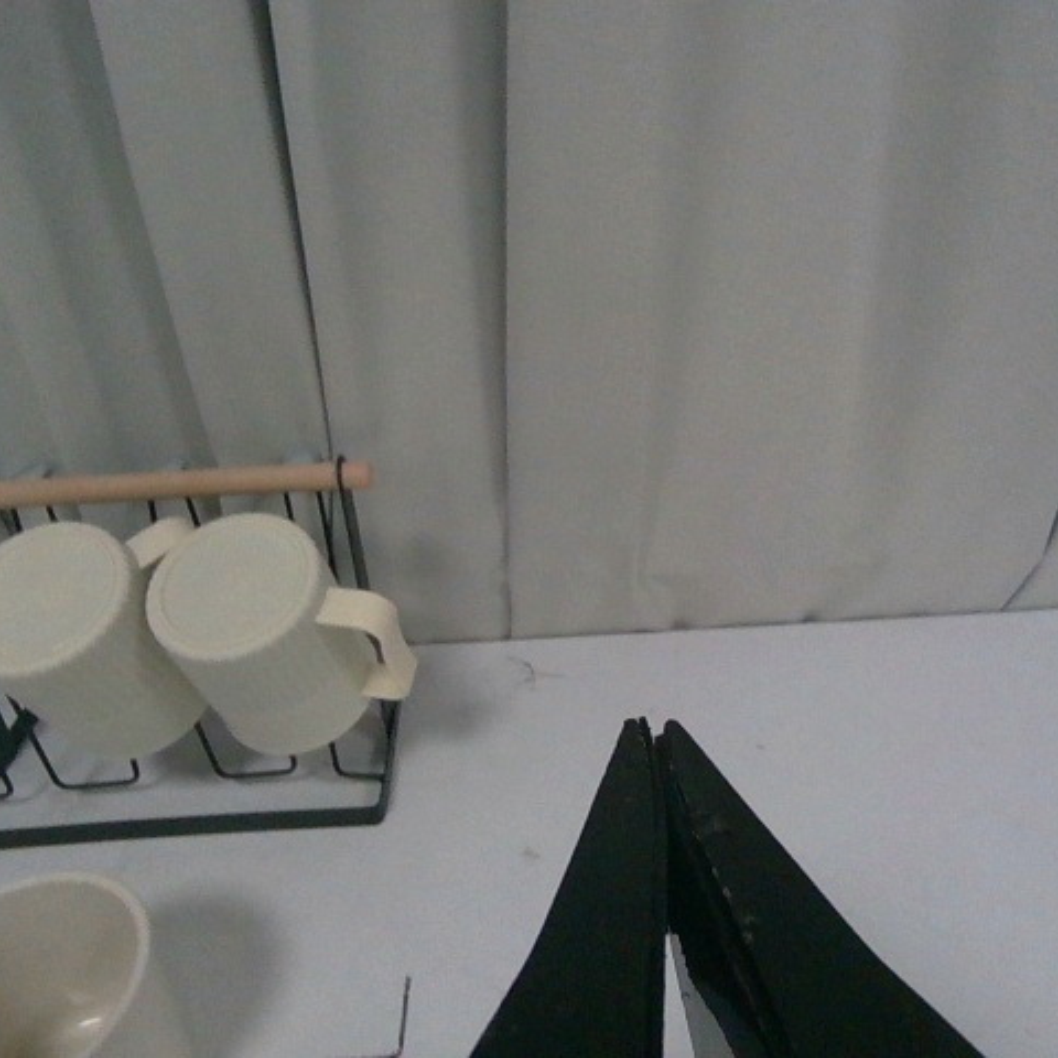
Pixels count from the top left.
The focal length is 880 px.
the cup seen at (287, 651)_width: 7 cm
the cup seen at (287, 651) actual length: 12 cm
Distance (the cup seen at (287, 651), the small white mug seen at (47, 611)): 10 cm
